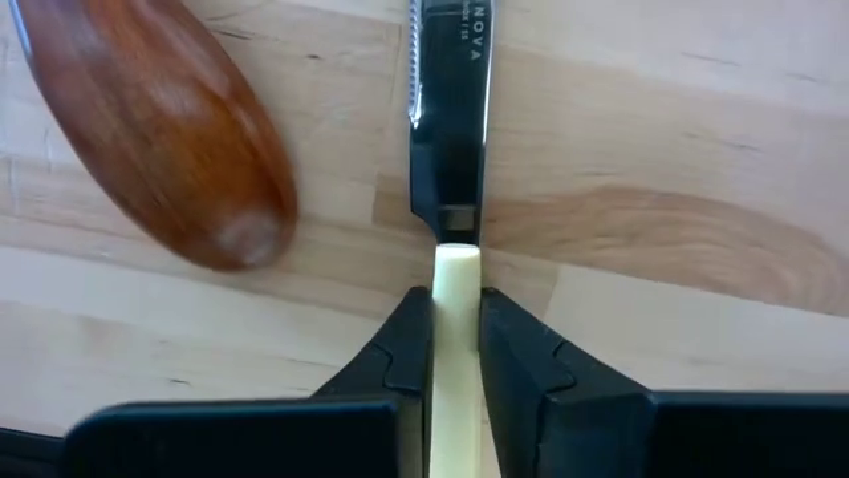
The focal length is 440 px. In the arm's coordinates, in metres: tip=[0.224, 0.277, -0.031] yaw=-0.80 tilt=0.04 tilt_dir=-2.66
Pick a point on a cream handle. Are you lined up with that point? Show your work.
Cream handle: pixel (455, 402)
Where the gripper would land: (464, 310)
Offset right in the picture ≈ -0.003 m
Offset up in the picture ≈ -0.004 m
Picture right, in the arm's axes = (cos(yaw), sin(yaw)) = (cos(-0.80), sin(-0.80)) = (0.697, -0.717)
Picture up, in the arm's axes = (-sin(yaw), cos(yaw)) = (0.717, 0.697)
Move = offset right * picture right + offset up * picture up = -0.003 * (0.697, -0.717) + (-0.004) * (0.717, 0.697) = (-0.005, -0.001) m
Goal = tip + move = (0.224, 0.277) + (-0.005, -0.001) = (0.219, 0.276) m
Distance to move = sqrt((-0.005)^2 + (-0.001)^2) = 0.005 m
Lined up (within 0.02 m)? 0.005 < 0.02, so yes
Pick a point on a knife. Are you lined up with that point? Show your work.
Knife: pixel (446, 145)
Where the gripper would land: (464, 310)
Offset right in the picture ≈ -0.006 m
Offset up in the picture ≈ 0.045 m
Picture right, in the arm's axes = (cos(yaw), sin(yaw)) = (cos(-0.80), sin(-0.80)) = (0.697, -0.717)
Picture up, in the arm's axes = (-sin(yaw), cos(yaw)) = (0.717, 0.697)
Move = offset right * picture right + offset up * picture up = -0.006 * (0.697, -0.717) + 0.045 * (0.717, 0.697) = (0.028, 0.036) m
Goal = tip + move = (0.224, 0.277) + (0.028, 0.036) = (0.252, 0.313) m
Distance to move = sqrt(0.028^2 + 0.036^2) = 0.046 m
Lined up (within 0.02 m)? 0.046 >= 0.02, so no
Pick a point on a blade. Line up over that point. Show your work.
Blade: pixel (458, 35)
Where the gripper would land: (464, 310)
Offset right in the picture ≈ -0.005 m
Offset up in the picture ≈ 0.062 m
Picture right, in the arm's axes = (cos(yaw), sin(yaw)) = (cos(-0.80), sin(-0.80)) = (0.697, -0.717)
Picture up, in the arm's axes = (-sin(yaw), cos(yaw)) = (0.717, 0.697)
Move = offset right * picture right + offset up * picture up = -0.005 * (0.697, -0.717) + 0.062 * (0.717, 0.697) = (0.041, 0.047) m
Goal = tip + move = (0.224, 0.277) + (0.041, 0.047) = (0.265, 0.324) m
Distance to move = sqrt(0.041^2 + 0.047^2) = 0.062 m
Lined up before the move (within 0.02 m)? 0.062 >= 0.02, so no
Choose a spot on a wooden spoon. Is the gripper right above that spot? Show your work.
Wooden spoon: pixel (113, 72)
Where the gripper would land: (464, 310)
Offset right in the picture ≈ -0.057 m
Offset up in the picture ≈ 0.057 m
Picture right, in the arm's axes = (cos(yaw), sin(yaw)) = (cos(-0.80), sin(-0.80)) = (0.697, -0.717)
Picture up, in the arm's axes = (-sin(yaw), cos(yaw)) = (0.717, 0.697)
Move = offset right * picture right + offset up * picture up = -0.057 * (0.697, -0.717) + 0.057 * (0.717, 0.697) = (0.001, 0.081) m
Goal = tip + move = (0.224, 0.277) + (0.001, 0.081) = (0.225, 0.358) m
Distance to move = sqrt(0.001^2 + 0.081^2) = 0.081 m
Lined up (within 0.02 m)? 0.081 >= 0.02, so no
